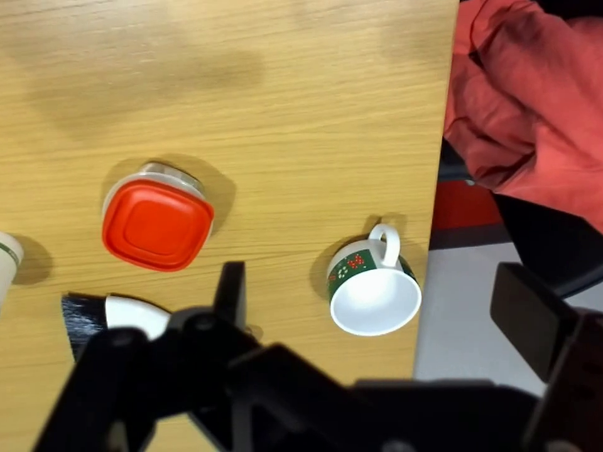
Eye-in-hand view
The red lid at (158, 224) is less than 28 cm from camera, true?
No
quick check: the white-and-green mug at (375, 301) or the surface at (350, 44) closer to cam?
surface at (350, 44)
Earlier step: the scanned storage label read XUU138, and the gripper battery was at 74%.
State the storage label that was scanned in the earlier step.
The scanned storage label was XUU138.
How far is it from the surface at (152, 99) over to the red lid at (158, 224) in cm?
14.4
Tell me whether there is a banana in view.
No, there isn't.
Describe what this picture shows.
A gripper is over a light wooden table holding a red-lidded container, a white cup with a green patterned band and a black-bristled brush, with red fabric off to the side.
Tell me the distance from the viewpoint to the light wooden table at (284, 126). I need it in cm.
56.1
